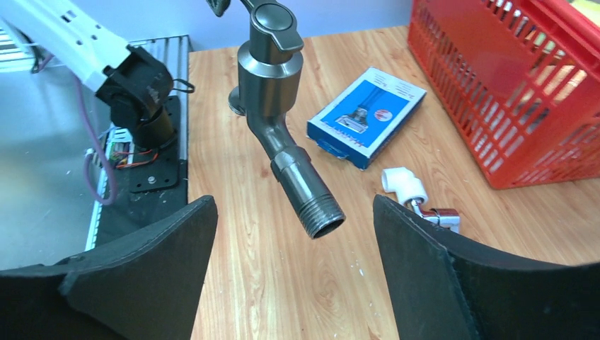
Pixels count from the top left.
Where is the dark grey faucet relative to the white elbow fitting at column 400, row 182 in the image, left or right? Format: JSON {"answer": "left"}
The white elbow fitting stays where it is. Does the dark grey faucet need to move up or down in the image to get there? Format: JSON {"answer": "down"}
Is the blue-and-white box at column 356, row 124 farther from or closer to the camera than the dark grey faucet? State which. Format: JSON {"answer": "farther"}
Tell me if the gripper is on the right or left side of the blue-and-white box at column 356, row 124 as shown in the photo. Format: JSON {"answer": "left"}
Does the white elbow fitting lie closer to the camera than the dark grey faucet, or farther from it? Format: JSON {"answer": "farther"}
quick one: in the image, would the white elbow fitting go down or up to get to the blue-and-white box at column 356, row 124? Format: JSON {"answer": "up"}
